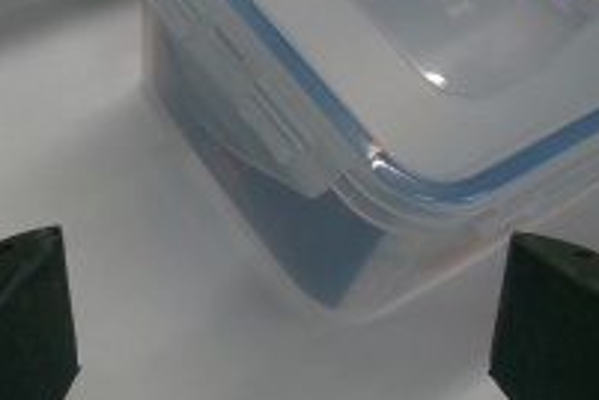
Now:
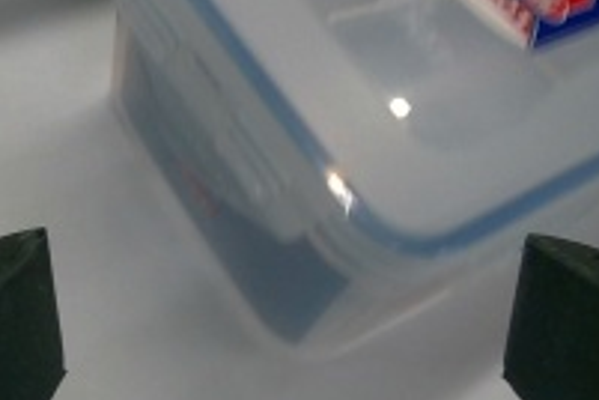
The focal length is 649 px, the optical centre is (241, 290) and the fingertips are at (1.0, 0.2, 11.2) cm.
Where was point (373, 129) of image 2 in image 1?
[394, 82]
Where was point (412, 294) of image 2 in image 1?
[444, 240]
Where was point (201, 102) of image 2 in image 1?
[224, 73]
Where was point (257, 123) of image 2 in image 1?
[278, 86]
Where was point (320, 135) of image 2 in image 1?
[340, 92]
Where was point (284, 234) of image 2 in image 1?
[311, 190]
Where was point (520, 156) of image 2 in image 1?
[548, 99]
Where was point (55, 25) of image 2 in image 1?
[86, 21]
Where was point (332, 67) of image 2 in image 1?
[350, 26]
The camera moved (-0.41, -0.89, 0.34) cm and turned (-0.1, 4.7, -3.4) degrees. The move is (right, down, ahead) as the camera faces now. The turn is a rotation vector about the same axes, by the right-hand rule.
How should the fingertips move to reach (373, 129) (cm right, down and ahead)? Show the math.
In image 1: (394, 82)
Lens distortion: small
Without the rotation = (394, 82) rotated by (0.1, -4.7, 3.4) degrees = (351, 92)
Shift in y = 92 - 129 = -37 px
Pixels from centre = 92 - 290 = -198 px
Depth = (focal length * move down - pixels from centre * move ahead) / shift = (649 * (-0.89) - (-198) * 0.34) / (-37) = (-577.61 - (-67.32)) / (-37) = -510.29 / (-37) = 13.8 cm
Right of the camera = (x - centre x) * depth / focal length = (373 - 241) * 13.8 / 649 = 2.8 cm
Down from the camera = (y - centre y) * depth / focal length = (129 - 290) * 13.8 / 649 = -3.4 cm
Offset = (right, down, depth) - fingertips = (2.8, -3.4, 13.8) - (1.0, 0.2, 11.2) = (1.8, -3.6, 2.6) cm
Between the fingers? no
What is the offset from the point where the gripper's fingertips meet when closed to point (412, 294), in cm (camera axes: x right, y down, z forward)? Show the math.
In image 1: (444, 240)
Lens distortion: small
Without the rotation = (444, 240) rotated by (0.1, -4.7, 3.4) degrees = (389, 250)
Shift in y = 250 - 294 = -44 px
Pixels from centre = 250 - 290 = -40 px
Depth = (focal length * move down - pixels from centre * move ahead) / shift = (649 * (-0.89) - (-40) * 0.34) / (-44) = (-577.61 - (-13.6)) / (-44) = -564.01 / (-44) = 12.8 cm
Right of the camera = (x - centre x) * depth / focal length = (412 - 241) * 12.8 / 649 = 3.4 cm
Down from the camera = (y - centre y) * depth / focal length = (294 - 290) * 12.8 / 649 = 0.1 cm
Offset = (right, down, depth) - fingertips = (3.4, 0.1, 12.8) - (1.0, 0.2, 11.2) = (2.4, -0.1, 1.6) cm
Between the fingers? no
